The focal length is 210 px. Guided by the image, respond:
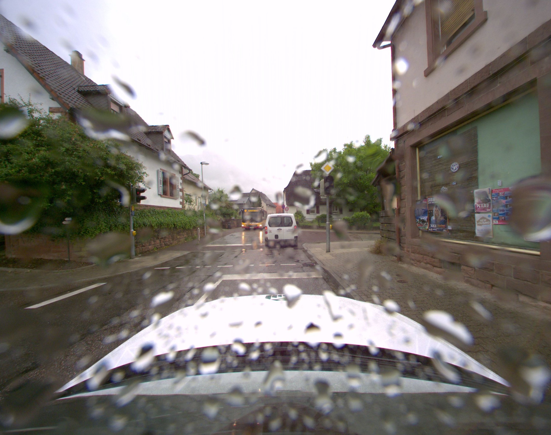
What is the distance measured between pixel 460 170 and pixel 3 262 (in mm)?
13278

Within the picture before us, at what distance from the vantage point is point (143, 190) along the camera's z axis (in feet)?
28.7

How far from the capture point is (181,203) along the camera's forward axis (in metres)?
18.4

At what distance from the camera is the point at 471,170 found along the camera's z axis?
3.98 m

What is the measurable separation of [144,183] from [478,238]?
10.5 meters

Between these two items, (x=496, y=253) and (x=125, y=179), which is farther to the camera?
(x=125, y=179)

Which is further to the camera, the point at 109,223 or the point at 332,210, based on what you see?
the point at 332,210

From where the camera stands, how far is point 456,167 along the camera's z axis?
4.27 m

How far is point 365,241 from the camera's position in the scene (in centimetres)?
1272

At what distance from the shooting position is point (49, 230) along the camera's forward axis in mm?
7158

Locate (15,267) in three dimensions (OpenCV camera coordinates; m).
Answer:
(-8.15, 1.58, 6.38)

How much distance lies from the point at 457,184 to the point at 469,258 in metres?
1.49

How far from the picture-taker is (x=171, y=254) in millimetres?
9485

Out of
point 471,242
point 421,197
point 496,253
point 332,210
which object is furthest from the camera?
point 332,210

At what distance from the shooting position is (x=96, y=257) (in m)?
7.44

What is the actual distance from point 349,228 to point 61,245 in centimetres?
2088

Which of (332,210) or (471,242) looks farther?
(332,210)

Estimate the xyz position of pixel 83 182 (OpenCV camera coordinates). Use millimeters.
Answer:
(-6090, -1020, 6397)

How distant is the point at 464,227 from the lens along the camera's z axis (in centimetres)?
416

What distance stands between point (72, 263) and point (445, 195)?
11247mm

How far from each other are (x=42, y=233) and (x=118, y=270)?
3433mm

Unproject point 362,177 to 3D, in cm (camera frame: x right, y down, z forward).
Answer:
(995, -458, 2457)

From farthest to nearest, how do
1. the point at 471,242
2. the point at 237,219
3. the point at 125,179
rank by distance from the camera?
1. the point at 237,219
2. the point at 125,179
3. the point at 471,242
